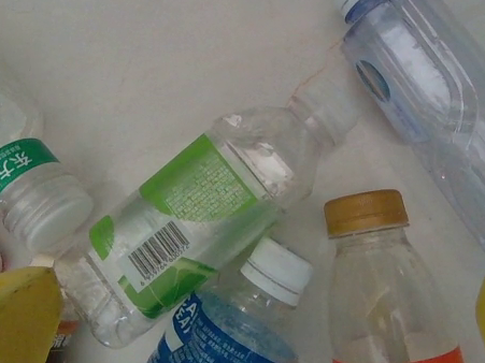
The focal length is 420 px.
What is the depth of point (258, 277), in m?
0.192
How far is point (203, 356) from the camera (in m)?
0.171
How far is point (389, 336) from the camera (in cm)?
17.9
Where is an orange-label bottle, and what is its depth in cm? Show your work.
Position in the image: (383, 310)
Opposite edges: (329, 307), (440, 291)
Apparent size = √((440 - 329)² + (307 - 291)²) = 112 px
True size ≈ 5.2 cm
Depth = focal length · true size / apparent size = 420 · 5.2 / 112 = 19.5 cm
